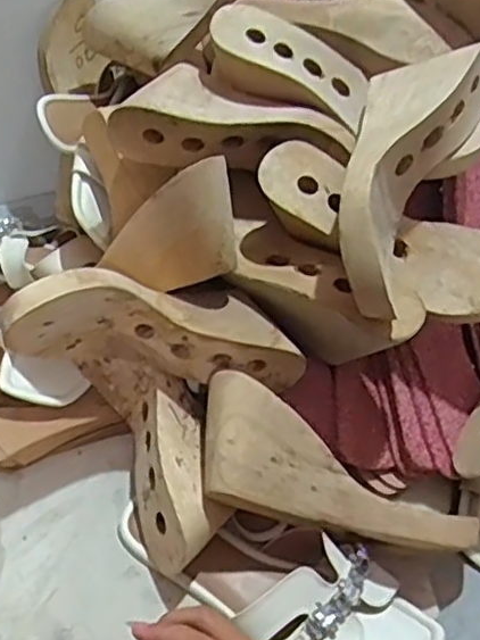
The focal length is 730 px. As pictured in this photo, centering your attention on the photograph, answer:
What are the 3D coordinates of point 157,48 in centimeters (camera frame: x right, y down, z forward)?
(-7.4, -24.4, 64.4)

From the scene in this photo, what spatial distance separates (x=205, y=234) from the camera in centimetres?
53.4

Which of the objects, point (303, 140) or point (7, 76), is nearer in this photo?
point (303, 140)

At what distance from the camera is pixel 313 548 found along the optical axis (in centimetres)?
55.0

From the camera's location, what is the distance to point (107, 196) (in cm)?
62.6

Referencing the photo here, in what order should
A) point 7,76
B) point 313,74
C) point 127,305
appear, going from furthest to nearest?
1. point 7,76
2. point 313,74
3. point 127,305

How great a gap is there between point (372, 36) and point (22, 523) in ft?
1.58

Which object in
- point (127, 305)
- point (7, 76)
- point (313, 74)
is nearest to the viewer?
point (127, 305)

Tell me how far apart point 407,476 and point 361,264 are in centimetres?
20.6

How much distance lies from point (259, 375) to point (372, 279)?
133mm

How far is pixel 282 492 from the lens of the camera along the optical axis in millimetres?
528

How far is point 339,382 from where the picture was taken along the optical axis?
0.61m

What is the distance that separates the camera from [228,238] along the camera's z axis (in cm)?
54.4

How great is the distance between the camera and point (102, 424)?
0.62 m

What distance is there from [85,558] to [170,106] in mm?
347

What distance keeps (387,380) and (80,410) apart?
0.26m

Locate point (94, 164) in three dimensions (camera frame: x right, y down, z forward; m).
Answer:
(-0.126, -0.135, 0.623)

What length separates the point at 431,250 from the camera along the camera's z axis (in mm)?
583

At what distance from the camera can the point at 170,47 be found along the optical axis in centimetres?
64.4

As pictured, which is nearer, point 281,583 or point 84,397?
point 281,583

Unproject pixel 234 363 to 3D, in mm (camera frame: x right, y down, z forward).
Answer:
(-4, 33, 558)

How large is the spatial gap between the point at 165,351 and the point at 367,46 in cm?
29.8

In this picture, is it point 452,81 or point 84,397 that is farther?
point 84,397
